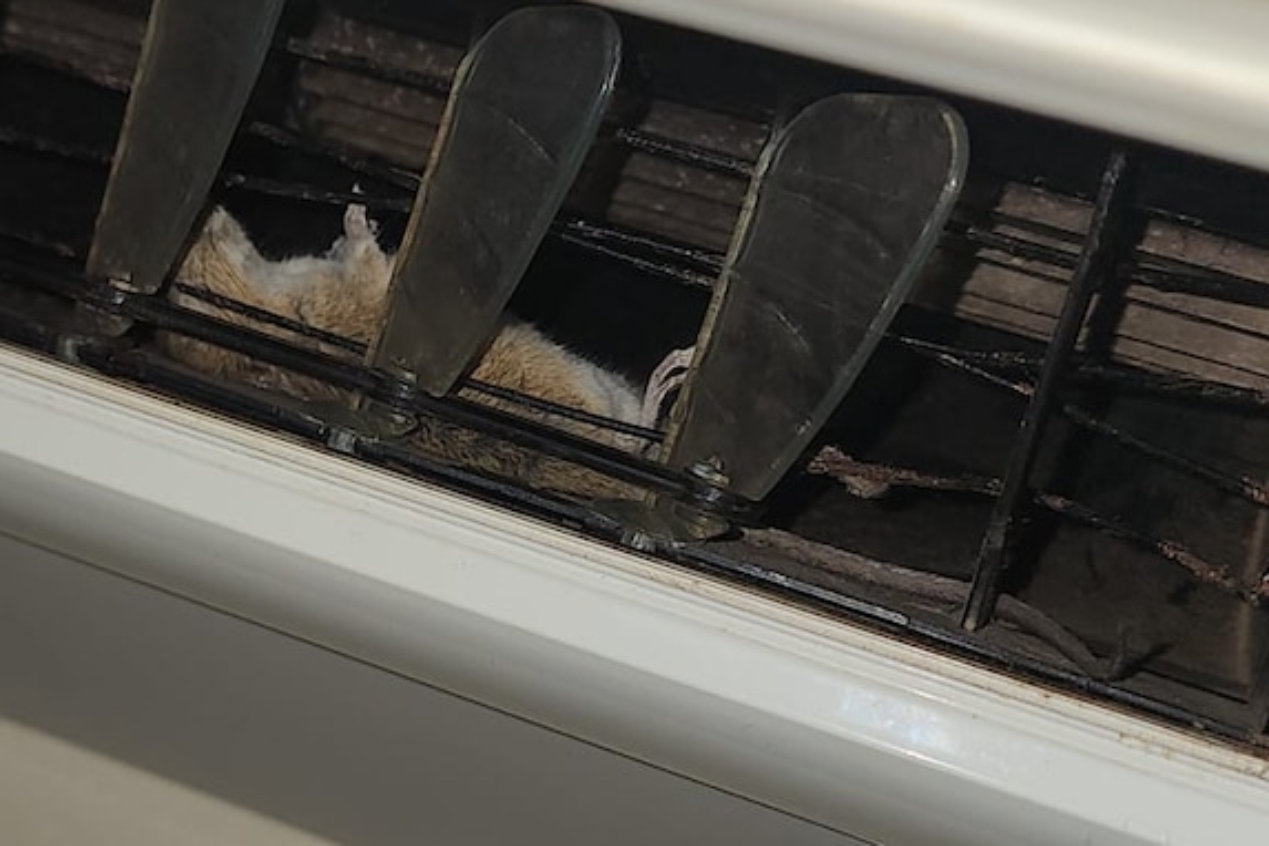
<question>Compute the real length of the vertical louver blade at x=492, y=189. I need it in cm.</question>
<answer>6.4 cm</answer>
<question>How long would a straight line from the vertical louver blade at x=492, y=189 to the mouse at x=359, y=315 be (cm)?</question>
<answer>6.2 cm</answer>
